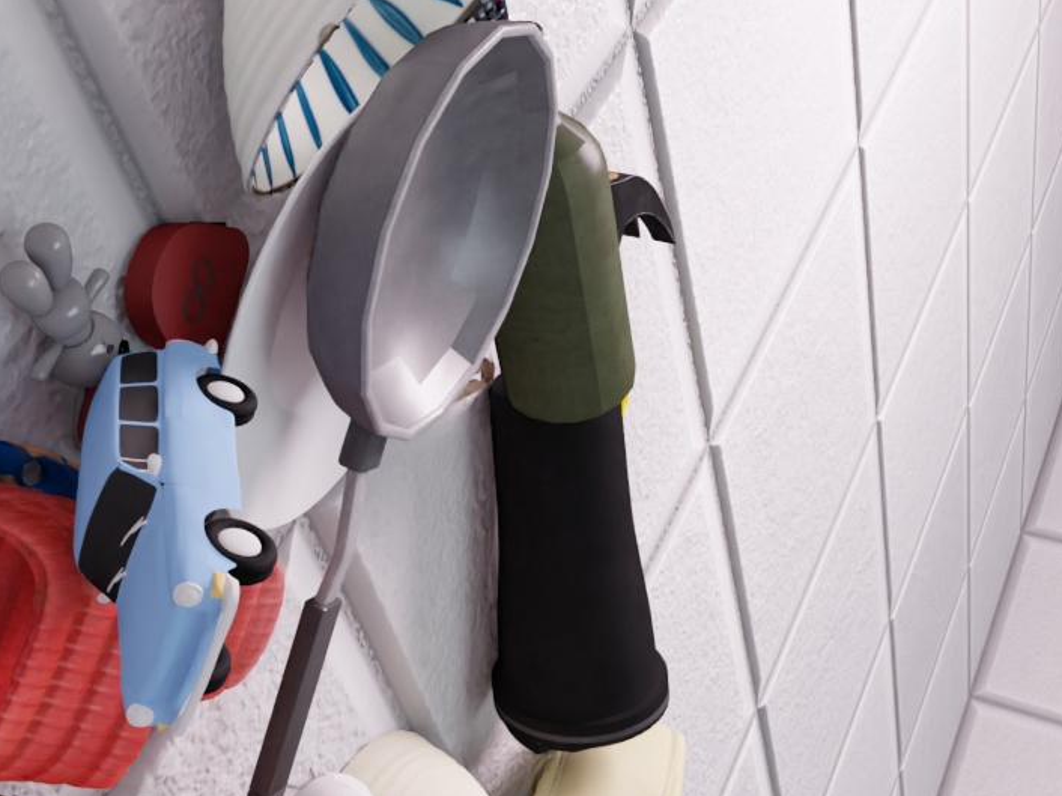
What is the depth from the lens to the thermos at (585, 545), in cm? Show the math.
Opposite edges: (578, 422), (580, 751)
True size across the view ≈ 19.2 cm
Size in the image = √((580 − 578)² + (751 − 422)²) = 329 px
Focal length ≈ 1380 px
Distance = focal length × true size ÷ size in the image = 1380 × 19.2 ÷ 329 = 80.5 cm
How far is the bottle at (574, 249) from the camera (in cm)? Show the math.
Opposite edges: (559, 112), (597, 417)
True size across the view ≈ 15.4 cm
Size in the image = √((597 − 559)² + (417 − 112)²) = 307 px
Distance = focal length × true size ÷ size in the image = 1380 × 15.4 ÷ 307 = 69.2 cm
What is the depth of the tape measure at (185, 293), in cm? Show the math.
Opposite edges: (220, 222), (221, 350)
True size across the view ≈ 5.0 cm
Size in the image = √((221 − 220)² + (350 − 222)²) = 128 px
Distance = focal length × true size ÷ size in the image = 1380 × 5.0 ÷ 128 = 53.9 cm
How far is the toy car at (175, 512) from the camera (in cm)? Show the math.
Opposite edges: (122, 354), (175, 722)
True size across the view ≈ 11.9 cm
Size in the image = √((175 − 122)² + (722 − 354)²) = 372 px
Distance = focal length × true size ÷ size in the image = 1380 × 11.9 ÷ 372 = 44.1 cm
